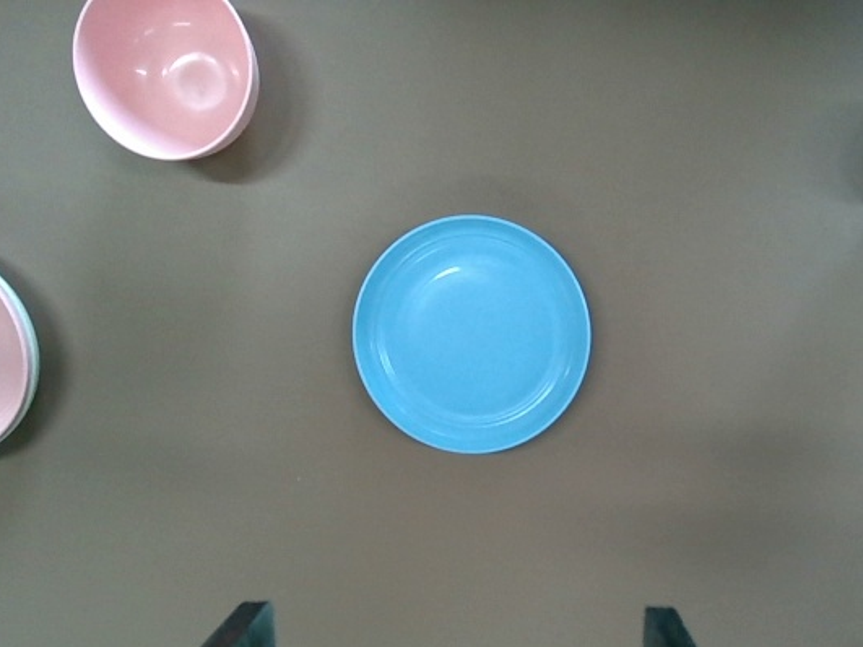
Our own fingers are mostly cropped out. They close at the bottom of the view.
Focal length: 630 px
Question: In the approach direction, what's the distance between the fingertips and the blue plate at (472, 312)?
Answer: Around 39.1 centimeters.

